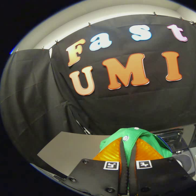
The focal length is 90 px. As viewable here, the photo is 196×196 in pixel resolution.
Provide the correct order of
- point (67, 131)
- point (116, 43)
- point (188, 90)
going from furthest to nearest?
point (67, 131) → point (116, 43) → point (188, 90)

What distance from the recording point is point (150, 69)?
0.615 meters

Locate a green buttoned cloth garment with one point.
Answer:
[132,137]

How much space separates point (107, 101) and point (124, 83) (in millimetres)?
268

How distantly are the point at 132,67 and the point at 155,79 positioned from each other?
0.227m

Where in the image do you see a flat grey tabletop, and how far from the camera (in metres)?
(71,149), 0.659 metres

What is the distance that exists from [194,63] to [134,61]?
24.06 inches

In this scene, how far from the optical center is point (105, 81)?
2.746 feet

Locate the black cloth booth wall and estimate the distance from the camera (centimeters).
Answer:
[141,109], 73.6 centimeters

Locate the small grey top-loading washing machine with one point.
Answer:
(187, 161)

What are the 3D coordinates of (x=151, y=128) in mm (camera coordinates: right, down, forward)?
(528, 371, 740)

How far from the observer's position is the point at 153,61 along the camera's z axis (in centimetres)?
58.5

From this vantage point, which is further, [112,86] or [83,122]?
[83,122]

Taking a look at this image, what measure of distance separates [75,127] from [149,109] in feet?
3.629

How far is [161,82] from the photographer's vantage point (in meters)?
0.595

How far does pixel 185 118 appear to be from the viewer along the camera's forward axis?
533mm

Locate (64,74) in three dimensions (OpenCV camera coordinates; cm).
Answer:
(-46.0, -33.9, 108.9)

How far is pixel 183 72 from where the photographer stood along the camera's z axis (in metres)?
0.474

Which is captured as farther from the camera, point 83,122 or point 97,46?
point 83,122

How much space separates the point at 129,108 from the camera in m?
0.791

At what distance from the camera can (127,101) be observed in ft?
2.564
